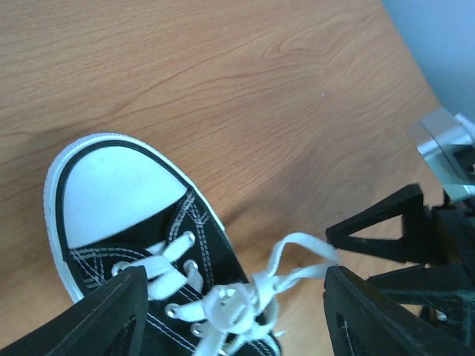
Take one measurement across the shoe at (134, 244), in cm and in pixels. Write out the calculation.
Actual size ≈ 13.8 cm
Endpoints: (44, 194), (276, 322)
Apparent size = √((276 − 44)² + (322 − 194)²) = 265 px
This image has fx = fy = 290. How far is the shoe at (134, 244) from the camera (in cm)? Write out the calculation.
Distance = focal length × actual size ÷ apparent size = 290 × 13.8 ÷ 265 = 15.1 cm
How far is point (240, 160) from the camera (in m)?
0.241
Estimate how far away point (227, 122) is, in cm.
24.5
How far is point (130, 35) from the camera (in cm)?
22.0
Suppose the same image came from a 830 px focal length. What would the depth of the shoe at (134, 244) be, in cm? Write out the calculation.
Distance = focal length × actual size ÷ apparent size = 830 × 13.8 ÷ 265 = 43.2 cm
